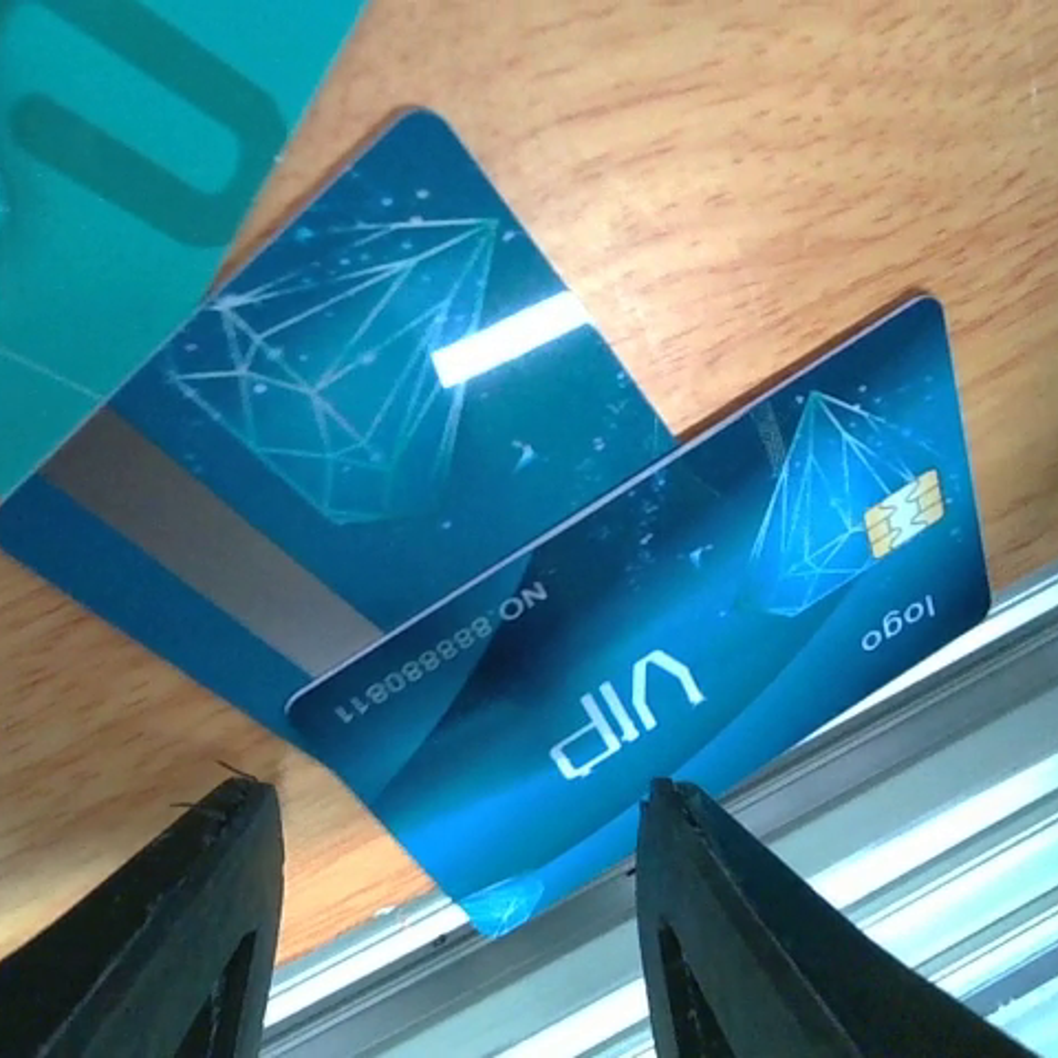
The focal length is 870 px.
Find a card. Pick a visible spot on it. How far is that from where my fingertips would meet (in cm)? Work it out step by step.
Where the fingertips would meet: at (459, 828), depth ≈ 9.5 cm
Card: at (796, 556), depth ≈ 10.7 cm
Ahead = object depth − fingertip depth = 10.7 − 9.5 = 1.2 cm
Right of the fingertips ≈ 4.2 cm
Down from the fingertips ≈ -3.0 cm
Straight-line distance = √(ahead² + right² + down²) = √(1.2² + 4.2² + (-3.0)²) = 5.3 cm
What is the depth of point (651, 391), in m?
0.09
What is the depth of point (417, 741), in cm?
10.1
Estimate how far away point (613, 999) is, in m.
0.14
